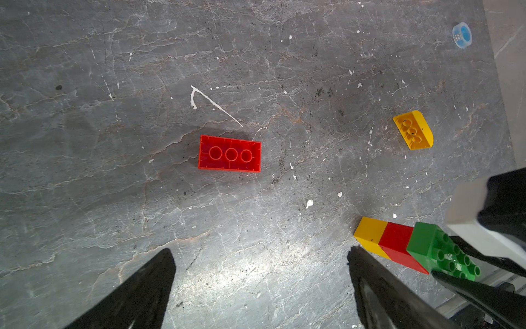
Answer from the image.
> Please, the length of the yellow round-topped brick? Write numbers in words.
six centimetres
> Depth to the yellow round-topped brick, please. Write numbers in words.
thirty-one centimetres
